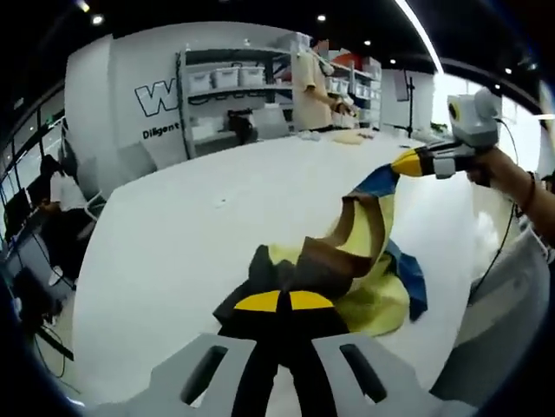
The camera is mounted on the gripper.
**Question:** From where this photo was taken, how far away is the spot at pixel (238, 243)? A rough figure will do. Write numbers in words.
**Answer:** Three hundred forty-two millimetres

**Question:** How far into the scene is the spot at pixel (233, 189), counting from the camera? A rough figure will do. Write numbers in words.
**Answer:** Five hundred forty-four millimetres

**Question:** Report the depth value at the spot at pixel (287, 115). A rough figure will do. Write numbers in words.
**Answer:** Two thousand six hundred ninety-two millimetres

**Question:** Which object lies further away from the lens, the spot at pixel (277, 308) or the spot at pixel (208, 241)?
**Answer:** The spot at pixel (208, 241)

**Question:** The spot at pixel (346, 193) and the spot at pixel (319, 84): which of them is farther from the lens?
**Answer:** The spot at pixel (319, 84)

